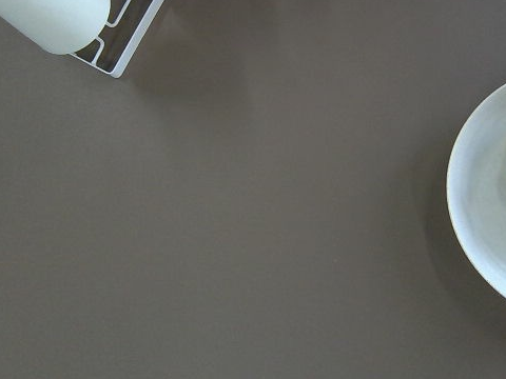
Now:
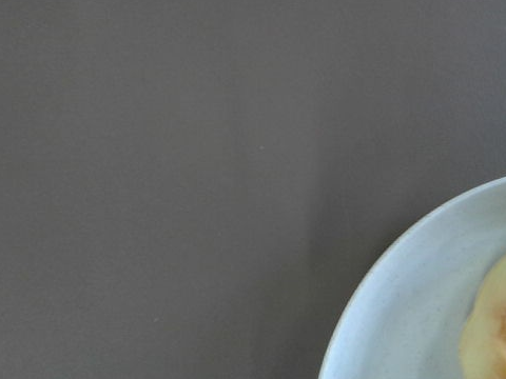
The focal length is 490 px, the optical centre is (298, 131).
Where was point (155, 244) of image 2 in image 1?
[352, 156]
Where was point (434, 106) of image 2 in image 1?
[473, 61]
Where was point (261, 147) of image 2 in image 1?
[391, 101]
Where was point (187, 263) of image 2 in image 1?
[369, 161]
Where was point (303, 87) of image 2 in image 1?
[404, 68]
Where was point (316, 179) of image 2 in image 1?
[422, 109]
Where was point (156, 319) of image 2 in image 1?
[362, 190]
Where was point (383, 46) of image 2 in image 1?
[439, 39]
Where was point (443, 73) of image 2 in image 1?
[473, 44]
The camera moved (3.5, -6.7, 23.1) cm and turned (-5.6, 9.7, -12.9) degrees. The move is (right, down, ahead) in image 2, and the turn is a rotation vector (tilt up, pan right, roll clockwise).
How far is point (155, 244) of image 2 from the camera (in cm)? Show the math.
Same point in image 1: (352, 156)
Lens distortion: small
Corrected for the turn = (352, 156) rotated by (5.6, -9.7, 12.9) degrees = (268, 110)
Shift in y = 110 - 244 = -134 px
Pixels from centre = 110 - 131 = -21 px
Depth = (focal length * move down - pixels from centre * move ahead) / shift = (490 * (-6.7) - (-21) * 23.1) / (-134) = (-3283 - (-485.1)) / (-134) = -2797.9 / (-134) = 20.9 cm
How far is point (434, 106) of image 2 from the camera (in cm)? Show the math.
Same point in image 1: (473, 61)
Lens distortion: small
Corrected for the turn = (473, 61) rotated by (5.6, -9.7, 12.9) degrees = (402, 47)
Shift in y = 47 - 106 = -59 px
Pixels from centre = 47 - 131 = -84 px
Depth = (focal length * move down - pixels from centre * move ahead) / shift = (490 * (-6.7) - (-84) * 23.1) / (-59) = (-3283 - (-1940.4)) / (-59) = -1342.6 / (-59) = 22.8 cm
